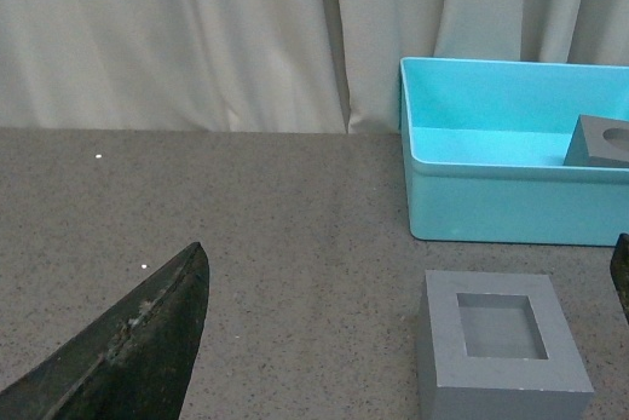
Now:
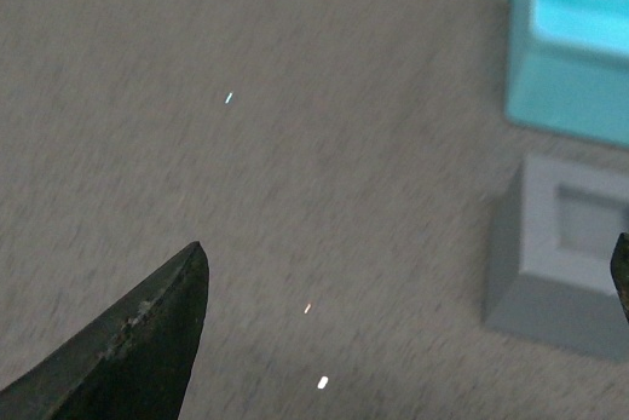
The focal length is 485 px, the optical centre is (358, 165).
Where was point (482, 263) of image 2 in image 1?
[412, 384]
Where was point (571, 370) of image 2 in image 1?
out of view
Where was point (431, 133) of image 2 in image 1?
[346, 265]
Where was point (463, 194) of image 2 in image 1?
[384, 318]
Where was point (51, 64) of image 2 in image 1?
out of view
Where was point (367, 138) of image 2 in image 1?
[285, 281]
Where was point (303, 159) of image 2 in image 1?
[224, 314]
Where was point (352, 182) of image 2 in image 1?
[276, 328]
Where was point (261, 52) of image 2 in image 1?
[174, 215]
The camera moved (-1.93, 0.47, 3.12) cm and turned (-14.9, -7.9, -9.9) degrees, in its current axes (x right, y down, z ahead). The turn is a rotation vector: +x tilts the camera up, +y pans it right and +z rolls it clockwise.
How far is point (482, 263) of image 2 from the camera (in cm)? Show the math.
Match in image 1: (412, 384)
Lens distortion: small
Without the rotation = (412, 384) rotated by (14.9, 7.9, 9.9) degrees = (448, 259)
Disparity in x = 448 - 482 = -34 px
Pixels from centre = 448 - 358 = 90 px
Depth = (focal length * move right - pixels from centre * move ahead) / disparity = (485 * (-1.93) - 90 * 3.12) / (-34) = (-936.05 - 280.8) / (-34) = -1216.85 / (-34) = 35.8 cm
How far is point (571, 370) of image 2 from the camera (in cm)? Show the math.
Match in image 1: out of view, so can't triangulate
Depth ~ 30.9 cm
